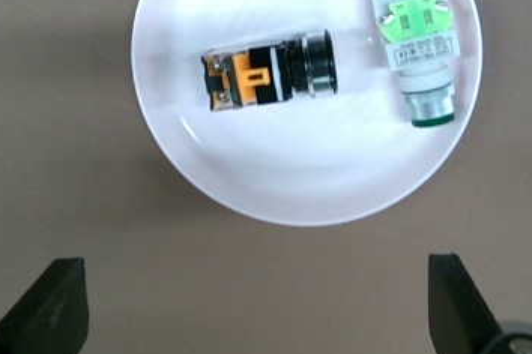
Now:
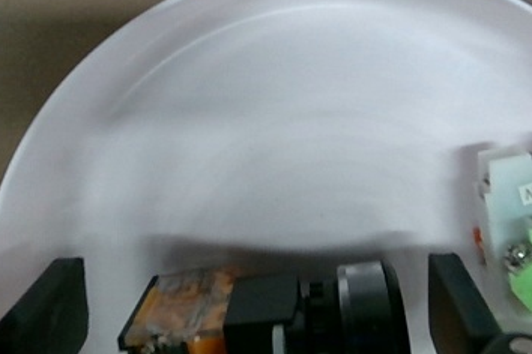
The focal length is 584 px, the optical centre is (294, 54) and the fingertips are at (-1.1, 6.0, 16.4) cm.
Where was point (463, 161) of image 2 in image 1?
out of view
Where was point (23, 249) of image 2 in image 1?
[150, 28]
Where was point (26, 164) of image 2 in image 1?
out of view
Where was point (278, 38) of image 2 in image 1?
out of view
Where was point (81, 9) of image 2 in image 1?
out of view
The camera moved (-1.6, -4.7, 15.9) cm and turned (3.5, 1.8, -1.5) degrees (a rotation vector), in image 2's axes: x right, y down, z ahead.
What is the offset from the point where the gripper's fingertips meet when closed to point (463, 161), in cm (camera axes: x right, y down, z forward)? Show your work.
Match in image 1: out of view, so can't triangulate
Depth ≈ 15.8 cm
Right of the camera = (x - centre x) · depth / focal length = (463 - 294) · 15.8 / 584 = 4.6 cm
Down from the camera = (y - centre y) · depth / focal length = (161 - 54) · 15.8 / 584 = 2.9 cm
Offset = (right, down, depth) - fingertips = (4.6, 2.9, 15.8) - (-1.1, 6.0, 16.4) = (5.7, -3.1, -0.6) cm
Is that point where the fingertips would close? no
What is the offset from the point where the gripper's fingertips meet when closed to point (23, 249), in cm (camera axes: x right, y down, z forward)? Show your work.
Match in image 1: (150, 28)
Lens distortion: small
Without the rotation = (150, 28) rotated by (-3.5, -1.8, 1.5) degrees = (131, 60)
Parallax in y = 60 - 249 = -189 px
Pixels from centre = 60 - 54 = 6 px
Depth = (focal length · move down - pixels from centre · move ahead) / parallax = (584 · (-4.7) - 6 · 15.9) / (-189) = (-2744.8 - 95.4) / (-189) = -2840.2 / (-189) = 15.0 cm
Right of the camera = (x - centre x) · depth / focal length = (23 - 294) · 15.0 / 584 = -7.0 cm
Down from the camera = (y - centre y) · depth / focal length = (249 - 54) · 15.0 / 584 = 5.0 cm
Offset = (right, down, depth) - fingertips = (-7.0, 5.0, 15.0) - (-1.1, 6.0, 16.4) = (-5.9, -1.0, -1.4) cm
Is that point where the fingertips would close? no
